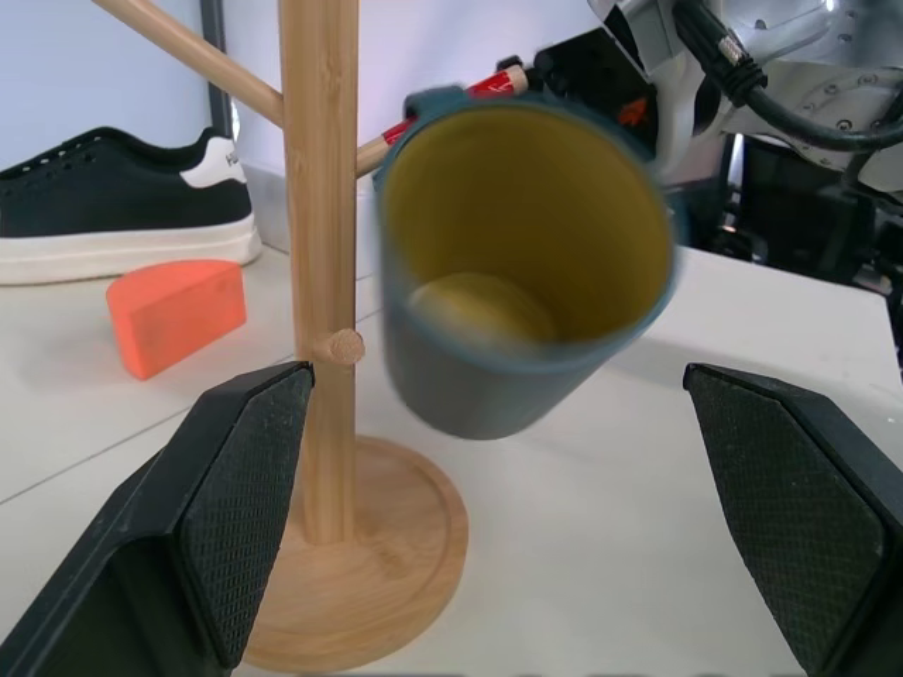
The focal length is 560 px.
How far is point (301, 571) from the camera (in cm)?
22.9
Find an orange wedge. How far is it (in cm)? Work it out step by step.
Position in the image: (175, 312)
Endpoints: (115, 331), (244, 296)
Size in pixels = sqrt((244 - 115)^2 + (331 - 296)^2) = 134 px
True size: about 9.3 cm
Distance from the camera = focal length * true size / size in pixels = 560 * 9.3 / 134 = 38.9 cm
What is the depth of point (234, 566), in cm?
6.8
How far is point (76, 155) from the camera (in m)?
0.427
